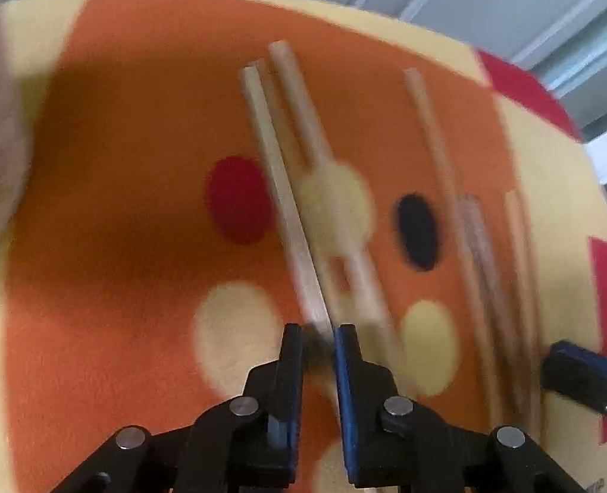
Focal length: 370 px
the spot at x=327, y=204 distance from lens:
5.9 inches.
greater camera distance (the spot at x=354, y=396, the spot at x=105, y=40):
The spot at x=105, y=40.
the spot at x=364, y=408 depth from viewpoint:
3.1 inches.
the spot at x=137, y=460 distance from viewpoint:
2.3 inches.
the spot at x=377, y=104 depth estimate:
6.9 inches.
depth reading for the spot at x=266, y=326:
5.0 inches.
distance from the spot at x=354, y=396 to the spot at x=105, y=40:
7.1 inches.
